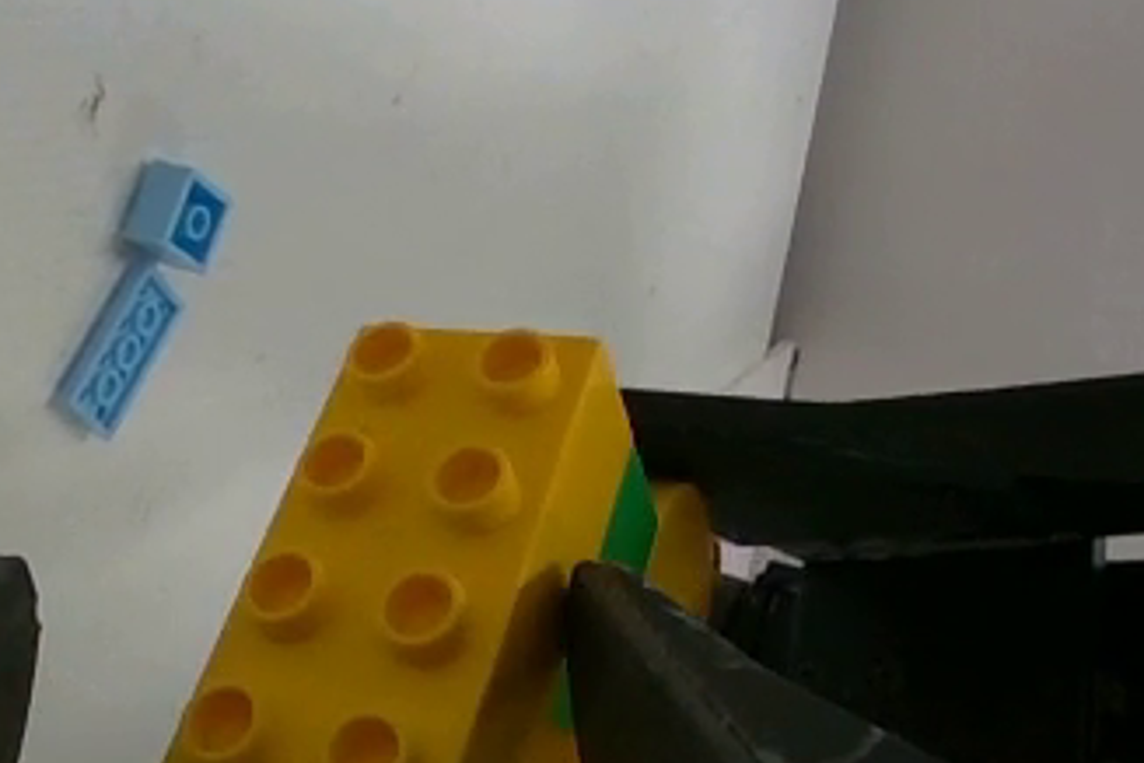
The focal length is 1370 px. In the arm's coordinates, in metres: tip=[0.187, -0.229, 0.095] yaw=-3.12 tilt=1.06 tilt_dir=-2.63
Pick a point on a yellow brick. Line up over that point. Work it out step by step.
Yellow brick: pixel (358, 719)
Going straight down, the gripper lands at: (317, 588)
Error right in the picture: about -0.017 m, after correcting for the viewing angle (in raw pixels, the point is right of the landing spot)
Error up in the picture: about 0.000 m
Picture right, in the arm's axes = (cos(yaw), sin(yaw)) = (cos(-3.12), sin(-3.12)) = (-1.000, -0.022)
Picture up, in the arm's axes = (-sin(yaw), cos(yaw)) = (0.022, -1.000)
Move = error right * picture right + error up * picture up = -0.017 * (-1.000, -0.022) + 0.000 * (0.022, -1.000) = (0.017, 0.000) m
Target = tip + move = (0.187, -0.229) + (0.017, 0.000) = (0.204, -0.229) m
Length of the move = sqrt(0.017^2 + 0.000^2) = 0.017 m
Lined up to begin with (within 0.02 m)? 0.017 < 0.02, so yes
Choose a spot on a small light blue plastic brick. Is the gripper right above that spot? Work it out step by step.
Small light blue plastic brick: pixel (96, 393)
Going straight down, the gripper lands at: (317, 588)
Error right in the picture: about 0.065 m, after correcting for the viewing angle (in raw pixels, the point is left of the landing spot)
Error up in the picture: about -0.024 m, after correcting for the viewing angle (in raw pixels, the point is above the landing spot)
Picture right, in the arm's axes = (cos(yaw), sin(yaw)) = (cos(-3.12), sin(-3.12)) = (-1.000, -0.022)
Picture up, in the arm's axes = (-sin(yaw), cos(yaw)) = (0.022, -1.000)
Move = error right * picture right + error up * picture up = 0.065 * (-1.000, -0.022) + (-0.024) * (0.022, -1.000) = (-0.066, 0.023) m
Target = tip + move = (0.187, -0.229) + (-0.066, 0.023) = (0.121, -0.206) m
Length of the move = sqrt((-0.066)^2 + 0.023^2) = 0.070 m
Lined up (within 0.02 m)? 0.070 >= 0.02, so no
